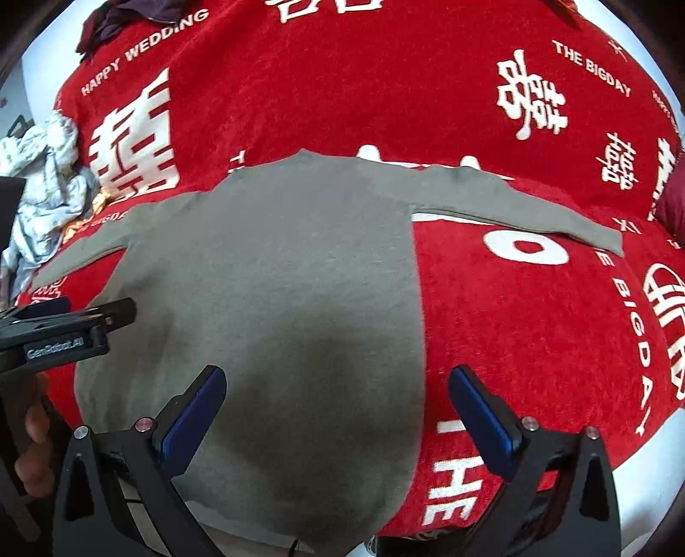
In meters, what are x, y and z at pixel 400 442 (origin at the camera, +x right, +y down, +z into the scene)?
(0.040, 0.094, 0.143)

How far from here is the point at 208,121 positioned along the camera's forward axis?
41.2 centimetres

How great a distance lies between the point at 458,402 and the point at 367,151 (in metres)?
0.439

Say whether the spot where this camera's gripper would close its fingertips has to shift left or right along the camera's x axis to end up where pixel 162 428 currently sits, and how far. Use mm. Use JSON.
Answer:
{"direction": "left", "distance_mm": 56}

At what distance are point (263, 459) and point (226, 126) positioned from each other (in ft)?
1.792

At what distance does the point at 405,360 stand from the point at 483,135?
1.454 feet

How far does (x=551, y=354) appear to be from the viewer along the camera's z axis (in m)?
0.159

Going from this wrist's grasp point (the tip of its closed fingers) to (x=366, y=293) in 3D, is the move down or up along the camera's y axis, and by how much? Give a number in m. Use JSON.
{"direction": "up", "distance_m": 0.036}

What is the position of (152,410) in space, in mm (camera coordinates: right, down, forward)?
(-144, 93, 155)

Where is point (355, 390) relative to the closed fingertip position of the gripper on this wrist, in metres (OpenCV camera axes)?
(0.012, 0.028, 0.037)

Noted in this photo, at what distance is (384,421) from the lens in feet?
0.500

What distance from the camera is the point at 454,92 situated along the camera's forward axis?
1.068ft

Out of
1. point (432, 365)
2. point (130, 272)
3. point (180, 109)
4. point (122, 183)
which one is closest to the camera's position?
point (432, 365)

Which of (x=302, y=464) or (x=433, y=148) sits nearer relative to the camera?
(x=302, y=464)

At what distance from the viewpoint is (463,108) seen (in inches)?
13.38

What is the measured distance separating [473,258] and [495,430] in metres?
0.201

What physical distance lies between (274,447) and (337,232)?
0.658ft

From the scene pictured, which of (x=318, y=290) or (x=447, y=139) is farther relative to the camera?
(x=447, y=139)

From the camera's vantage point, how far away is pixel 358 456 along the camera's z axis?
140 mm

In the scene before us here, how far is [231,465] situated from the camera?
0.453 ft

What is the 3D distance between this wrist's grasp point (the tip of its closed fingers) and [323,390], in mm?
48

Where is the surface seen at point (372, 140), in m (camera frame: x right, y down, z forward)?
(0.064, -0.267, 0.408)

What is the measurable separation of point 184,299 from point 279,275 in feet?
0.329

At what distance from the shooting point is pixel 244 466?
138mm

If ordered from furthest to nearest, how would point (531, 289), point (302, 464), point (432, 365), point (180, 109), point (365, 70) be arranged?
point (180, 109), point (365, 70), point (531, 289), point (432, 365), point (302, 464)

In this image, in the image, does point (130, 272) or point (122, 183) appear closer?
point (130, 272)

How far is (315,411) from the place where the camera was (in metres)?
0.159
